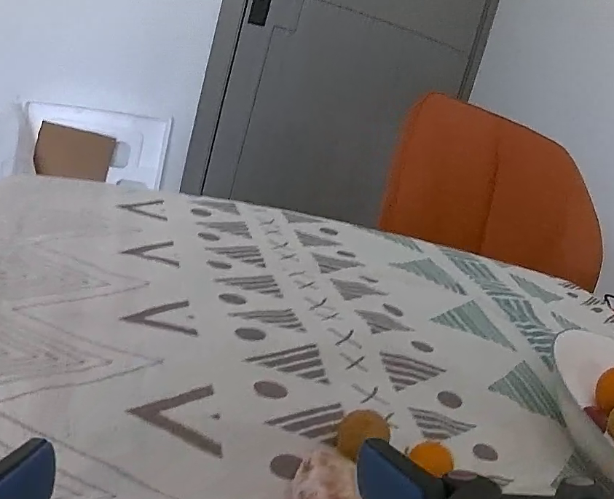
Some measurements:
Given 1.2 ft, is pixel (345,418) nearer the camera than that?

Yes

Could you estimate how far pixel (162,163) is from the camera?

5 ft

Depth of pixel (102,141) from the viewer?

5 ft

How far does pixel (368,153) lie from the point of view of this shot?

6 ft

